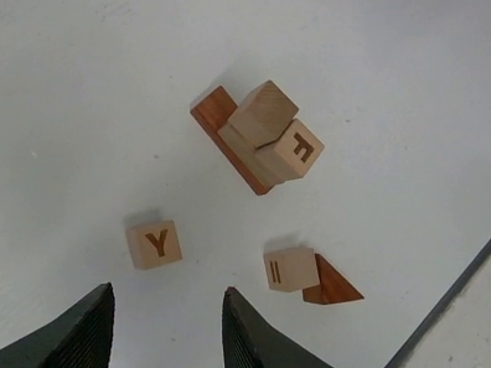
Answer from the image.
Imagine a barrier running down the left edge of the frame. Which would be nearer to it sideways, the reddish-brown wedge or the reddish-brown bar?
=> the reddish-brown bar
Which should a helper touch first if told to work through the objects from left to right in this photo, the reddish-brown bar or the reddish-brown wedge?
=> the reddish-brown bar
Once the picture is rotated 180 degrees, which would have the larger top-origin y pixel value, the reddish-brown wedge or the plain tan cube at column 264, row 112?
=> the plain tan cube
